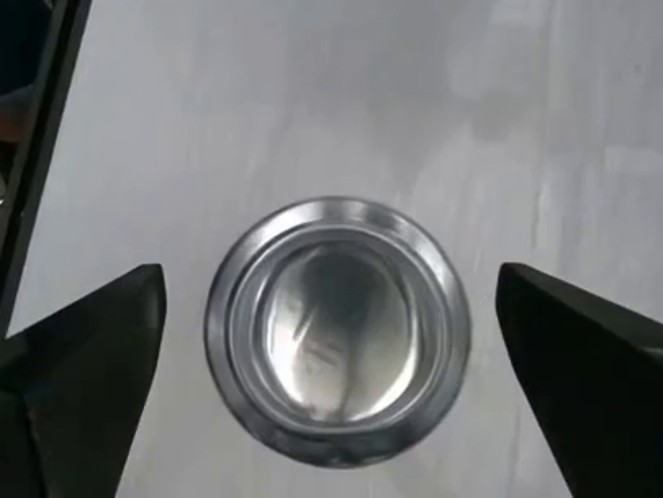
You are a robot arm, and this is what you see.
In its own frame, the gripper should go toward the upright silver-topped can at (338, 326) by 0.001 metres right and 0.012 metres down.
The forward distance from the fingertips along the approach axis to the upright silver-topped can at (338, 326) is 0.006 metres.
